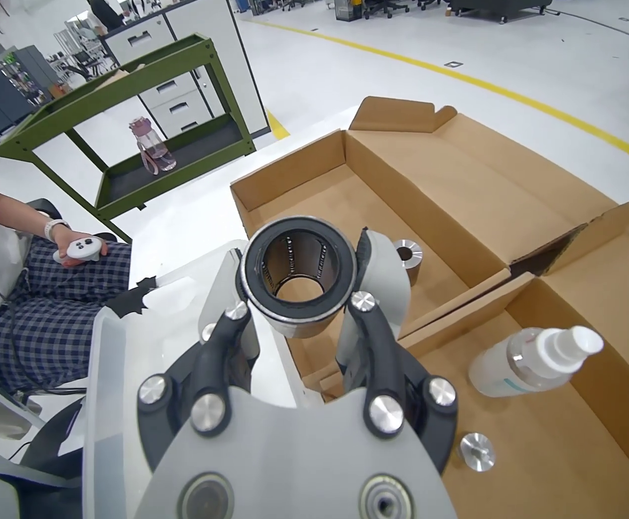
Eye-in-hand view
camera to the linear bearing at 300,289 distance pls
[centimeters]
31.1
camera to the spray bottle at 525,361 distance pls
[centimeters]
14.4
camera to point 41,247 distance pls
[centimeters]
53.2
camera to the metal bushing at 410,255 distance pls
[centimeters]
26.6
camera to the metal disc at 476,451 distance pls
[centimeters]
16.8
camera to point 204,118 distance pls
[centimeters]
168.4
